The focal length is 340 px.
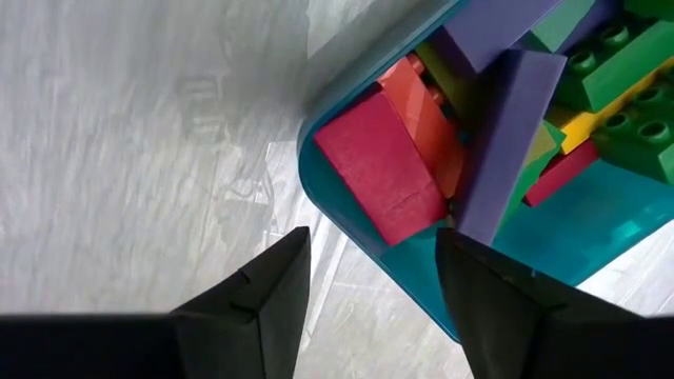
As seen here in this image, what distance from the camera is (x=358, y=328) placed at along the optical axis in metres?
0.228

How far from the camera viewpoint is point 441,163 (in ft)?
0.470

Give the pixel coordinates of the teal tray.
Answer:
(418, 267)

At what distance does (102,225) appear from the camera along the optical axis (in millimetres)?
170

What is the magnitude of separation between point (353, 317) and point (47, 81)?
0.200 metres

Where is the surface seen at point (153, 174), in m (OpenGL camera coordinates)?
(-0.087, 0.008, -0.163)

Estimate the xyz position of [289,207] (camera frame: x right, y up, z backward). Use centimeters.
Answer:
(-2.5, -0.9, -18.3)

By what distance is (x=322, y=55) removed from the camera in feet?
0.509

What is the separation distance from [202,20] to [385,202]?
0.350 feet

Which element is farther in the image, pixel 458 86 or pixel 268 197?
pixel 268 197

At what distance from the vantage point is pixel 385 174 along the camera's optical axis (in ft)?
0.431

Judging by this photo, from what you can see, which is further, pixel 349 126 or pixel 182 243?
pixel 182 243

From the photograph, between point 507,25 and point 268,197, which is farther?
point 268,197

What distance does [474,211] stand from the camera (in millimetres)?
125

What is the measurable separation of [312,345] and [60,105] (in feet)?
0.627

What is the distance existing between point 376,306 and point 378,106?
0.483 feet

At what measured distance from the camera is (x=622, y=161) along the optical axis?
15.7 centimetres

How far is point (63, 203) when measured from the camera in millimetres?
162
